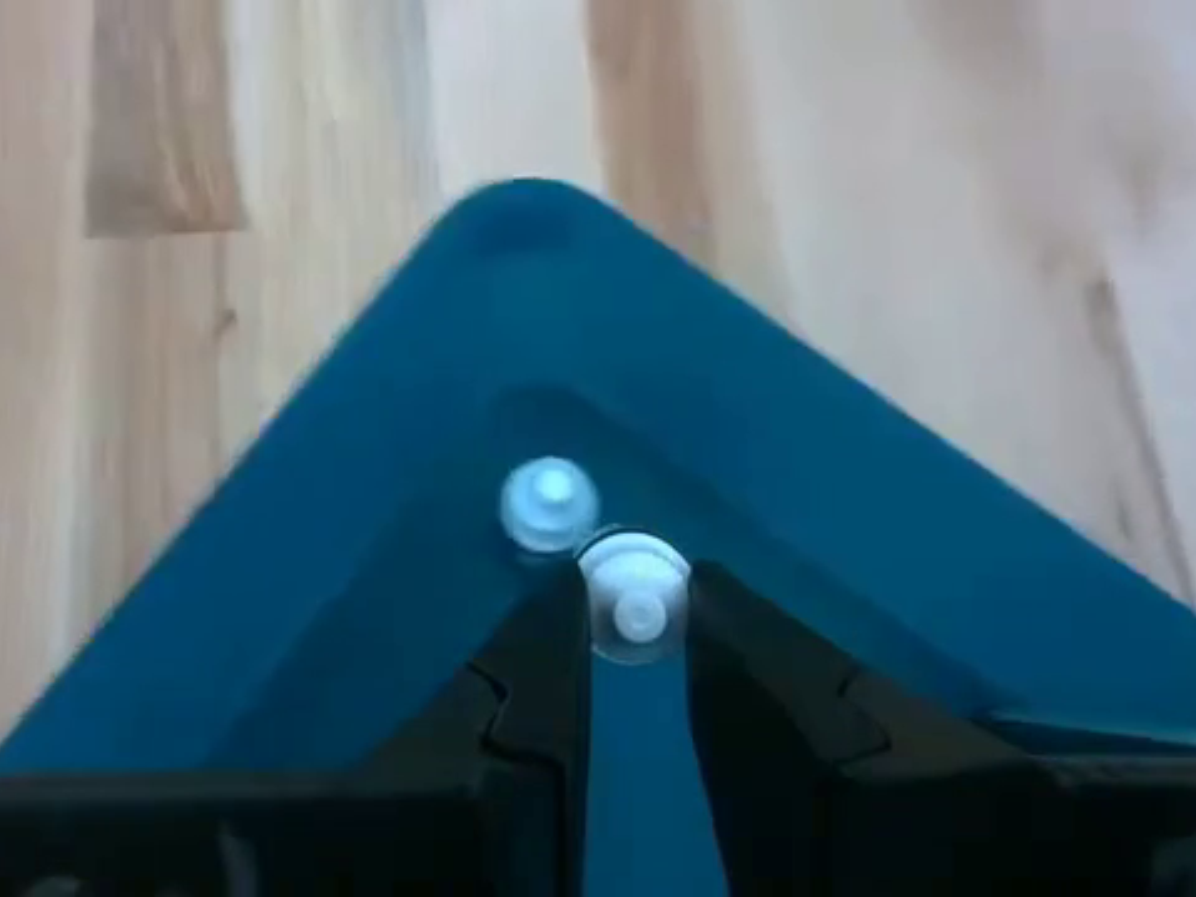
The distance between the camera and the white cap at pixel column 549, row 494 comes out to 14 cm.
